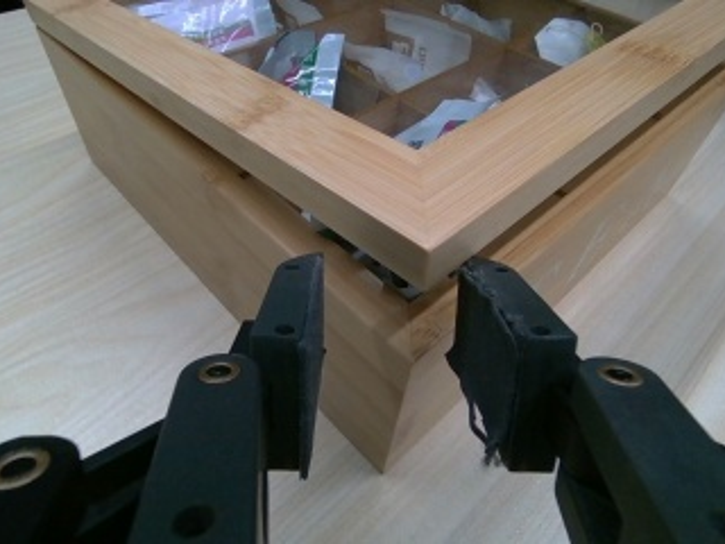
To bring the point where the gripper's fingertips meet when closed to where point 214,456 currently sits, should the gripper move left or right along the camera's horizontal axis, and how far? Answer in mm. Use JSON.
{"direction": "left", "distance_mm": 24}

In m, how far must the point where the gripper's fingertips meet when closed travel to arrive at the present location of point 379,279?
0.01

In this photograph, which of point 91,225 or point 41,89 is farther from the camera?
point 41,89

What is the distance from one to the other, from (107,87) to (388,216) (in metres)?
0.15

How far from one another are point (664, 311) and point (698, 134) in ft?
0.27

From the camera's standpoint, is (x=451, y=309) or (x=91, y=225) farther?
(x=91, y=225)

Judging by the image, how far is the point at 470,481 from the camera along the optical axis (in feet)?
0.55

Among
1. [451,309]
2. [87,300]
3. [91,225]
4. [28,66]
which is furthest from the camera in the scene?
[28,66]

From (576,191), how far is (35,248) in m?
0.23

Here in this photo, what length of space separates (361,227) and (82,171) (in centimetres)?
23.3

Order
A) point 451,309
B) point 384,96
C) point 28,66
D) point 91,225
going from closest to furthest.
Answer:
point 451,309 < point 384,96 < point 91,225 < point 28,66

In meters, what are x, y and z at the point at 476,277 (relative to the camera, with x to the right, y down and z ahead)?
(0.021, 0.001, 0.091)

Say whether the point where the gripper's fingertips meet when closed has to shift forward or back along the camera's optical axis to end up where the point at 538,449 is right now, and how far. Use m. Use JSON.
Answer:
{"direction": "back", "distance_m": 0.034}

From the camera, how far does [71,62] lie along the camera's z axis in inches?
7.87

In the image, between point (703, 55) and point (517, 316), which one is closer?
point (517, 316)

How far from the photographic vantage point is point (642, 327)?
0.21 metres

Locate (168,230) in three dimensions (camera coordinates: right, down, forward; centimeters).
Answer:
(-8.7, -1.9, 21.7)

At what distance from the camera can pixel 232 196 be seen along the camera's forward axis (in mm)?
141

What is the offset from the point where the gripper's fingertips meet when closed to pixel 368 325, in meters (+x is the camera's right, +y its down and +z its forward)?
(-0.006, 0.007, 0.007)

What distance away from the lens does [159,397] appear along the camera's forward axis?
180 mm

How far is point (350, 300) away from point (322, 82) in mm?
110

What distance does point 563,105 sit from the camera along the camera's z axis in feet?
0.42

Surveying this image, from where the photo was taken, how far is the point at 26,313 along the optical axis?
0.20 metres

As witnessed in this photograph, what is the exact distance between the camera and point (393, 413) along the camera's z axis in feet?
0.44

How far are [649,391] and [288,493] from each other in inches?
5.03

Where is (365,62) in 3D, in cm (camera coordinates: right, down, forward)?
(0.1, -9.1, 21.2)

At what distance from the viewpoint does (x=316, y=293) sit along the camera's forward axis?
0.297 feet
